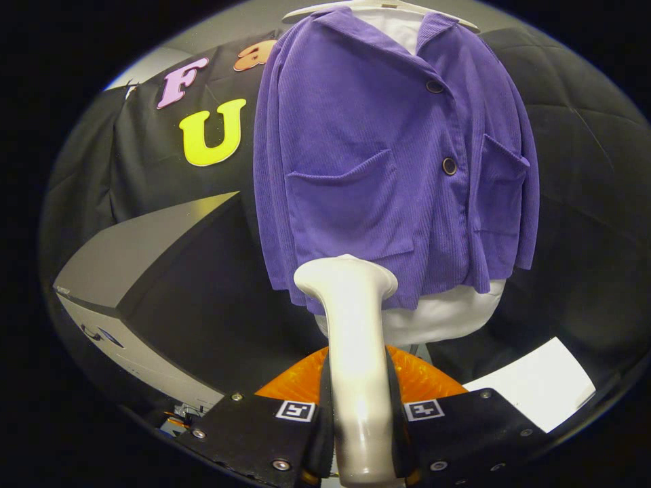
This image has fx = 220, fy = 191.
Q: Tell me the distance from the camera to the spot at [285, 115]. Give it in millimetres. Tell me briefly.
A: Roughly 231 millimetres from the viewpoint.
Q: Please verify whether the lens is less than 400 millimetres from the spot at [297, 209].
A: yes
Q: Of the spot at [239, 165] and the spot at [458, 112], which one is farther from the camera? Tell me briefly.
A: It's the spot at [239, 165].
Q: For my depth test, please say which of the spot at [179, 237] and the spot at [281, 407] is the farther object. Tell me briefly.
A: That's the spot at [179, 237].
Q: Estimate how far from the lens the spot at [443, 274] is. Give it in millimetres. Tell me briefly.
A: I'd estimate 265 millimetres.
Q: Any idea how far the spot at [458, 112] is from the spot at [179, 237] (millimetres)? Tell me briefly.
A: Roughly 340 millimetres.
